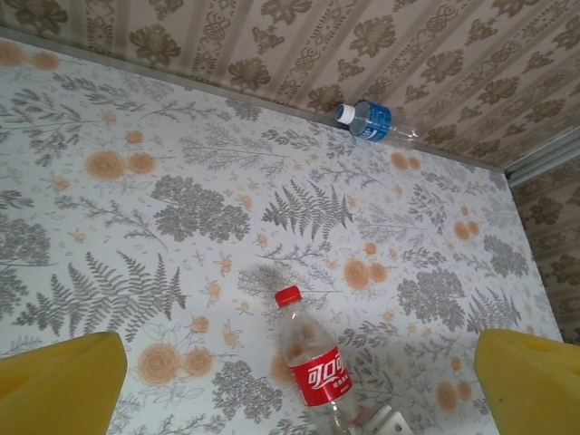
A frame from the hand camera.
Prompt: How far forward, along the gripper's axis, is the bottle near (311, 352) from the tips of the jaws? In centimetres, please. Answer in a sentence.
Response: In the gripper's forward direction, the gap from the tips to the bottle near (311, 352) measures 20.5 cm.

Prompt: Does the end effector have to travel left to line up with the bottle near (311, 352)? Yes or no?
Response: No

